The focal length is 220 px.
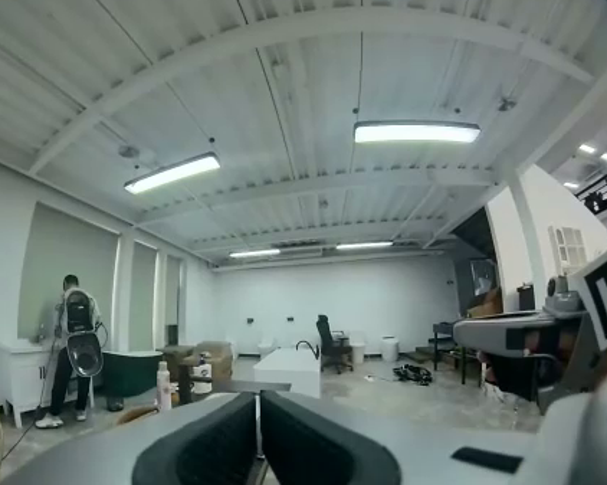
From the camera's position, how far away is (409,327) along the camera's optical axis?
4.95 m

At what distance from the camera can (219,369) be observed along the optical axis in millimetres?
2805

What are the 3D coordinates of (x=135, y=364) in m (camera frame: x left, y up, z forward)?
(2.175, -1.596, 2.009)

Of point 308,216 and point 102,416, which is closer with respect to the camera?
point 102,416

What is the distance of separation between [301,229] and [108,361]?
400.6 centimetres

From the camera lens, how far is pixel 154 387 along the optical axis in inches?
88.27

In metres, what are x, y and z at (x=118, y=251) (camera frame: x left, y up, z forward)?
(3.024, -0.037, 2.779)

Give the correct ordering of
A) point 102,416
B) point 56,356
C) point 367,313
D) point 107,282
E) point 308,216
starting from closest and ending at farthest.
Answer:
point 56,356 < point 102,416 < point 107,282 < point 308,216 < point 367,313

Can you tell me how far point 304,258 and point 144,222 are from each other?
11.687ft

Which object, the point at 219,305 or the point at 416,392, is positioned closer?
the point at 416,392

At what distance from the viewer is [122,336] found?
7.816 feet

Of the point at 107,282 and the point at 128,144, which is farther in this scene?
the point at 107,282

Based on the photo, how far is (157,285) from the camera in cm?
350.8

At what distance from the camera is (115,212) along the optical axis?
98.85 inches

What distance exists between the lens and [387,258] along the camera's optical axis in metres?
5.40

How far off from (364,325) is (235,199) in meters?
4.09

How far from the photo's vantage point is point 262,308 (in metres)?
5.08

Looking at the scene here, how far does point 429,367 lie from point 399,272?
7.670 ft

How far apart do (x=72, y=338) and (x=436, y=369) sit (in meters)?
5.26

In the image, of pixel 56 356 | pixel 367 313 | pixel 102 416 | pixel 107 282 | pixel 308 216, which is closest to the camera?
pixel 56 356

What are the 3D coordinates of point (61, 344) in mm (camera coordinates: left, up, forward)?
(2212, -882, 1067)

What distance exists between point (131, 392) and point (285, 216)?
3.70 metres

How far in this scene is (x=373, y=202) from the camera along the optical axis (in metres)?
3.63
